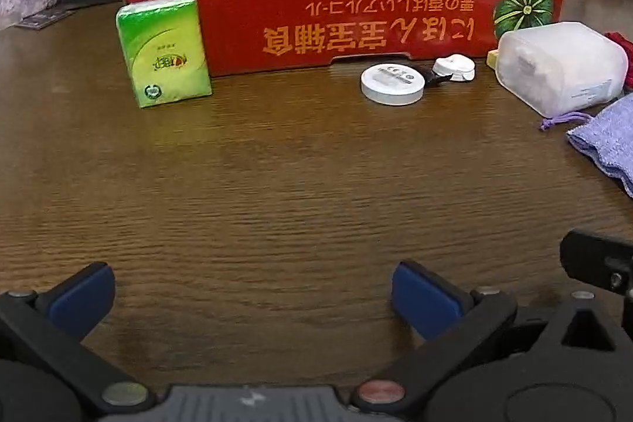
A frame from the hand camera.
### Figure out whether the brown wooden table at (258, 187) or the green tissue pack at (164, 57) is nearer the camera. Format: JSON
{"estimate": "brown wooden table"}

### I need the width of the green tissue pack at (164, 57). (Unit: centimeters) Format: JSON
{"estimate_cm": 5}

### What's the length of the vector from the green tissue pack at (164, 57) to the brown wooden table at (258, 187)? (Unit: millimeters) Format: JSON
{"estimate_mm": 106}

